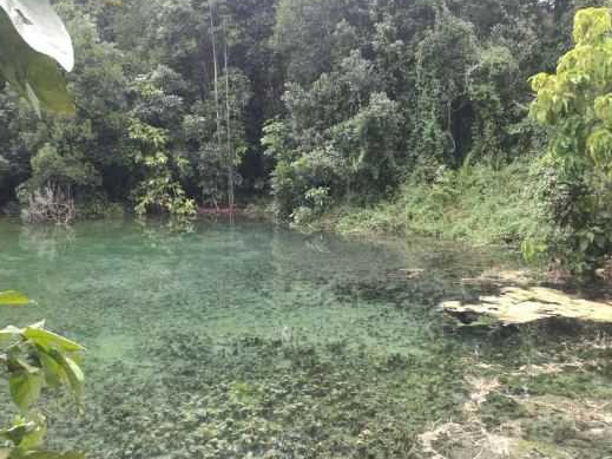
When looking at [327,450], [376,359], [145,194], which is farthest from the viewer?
[145,194]

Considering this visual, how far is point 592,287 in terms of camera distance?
5686 mm

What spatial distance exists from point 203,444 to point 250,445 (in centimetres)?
23

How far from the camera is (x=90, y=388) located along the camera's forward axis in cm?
342

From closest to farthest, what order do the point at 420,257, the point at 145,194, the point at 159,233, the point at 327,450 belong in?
the point at 327,450 → the point at 420,257 → the point at 159,233 → the point at 145,194

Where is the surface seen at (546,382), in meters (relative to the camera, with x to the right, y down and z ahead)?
(1.44, 0.92, 3.45)

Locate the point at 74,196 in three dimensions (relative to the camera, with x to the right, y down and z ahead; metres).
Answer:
(-5.64, -0.81, 14.26)

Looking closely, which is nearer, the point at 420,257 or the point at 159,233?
the point at 420,257

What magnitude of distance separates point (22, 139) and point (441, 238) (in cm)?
960

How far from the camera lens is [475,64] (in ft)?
36.1

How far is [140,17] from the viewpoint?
15.7 metres

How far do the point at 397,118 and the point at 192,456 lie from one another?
9568mm

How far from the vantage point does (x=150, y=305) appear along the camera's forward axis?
18.1ft

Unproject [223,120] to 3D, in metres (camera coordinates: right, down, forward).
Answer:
(-2.07, -2.72, 14.61)

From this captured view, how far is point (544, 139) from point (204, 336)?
25.6ft

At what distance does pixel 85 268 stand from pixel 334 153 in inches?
230

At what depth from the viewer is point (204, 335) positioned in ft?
14.9

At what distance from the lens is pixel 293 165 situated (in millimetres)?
12025

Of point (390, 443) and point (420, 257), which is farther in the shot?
point (420, 257)

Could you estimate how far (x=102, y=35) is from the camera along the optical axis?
51.7 feet

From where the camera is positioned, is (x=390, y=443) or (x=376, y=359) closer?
(x=390, y=443)

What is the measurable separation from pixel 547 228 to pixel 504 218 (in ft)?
10.1

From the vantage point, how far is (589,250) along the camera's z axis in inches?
236
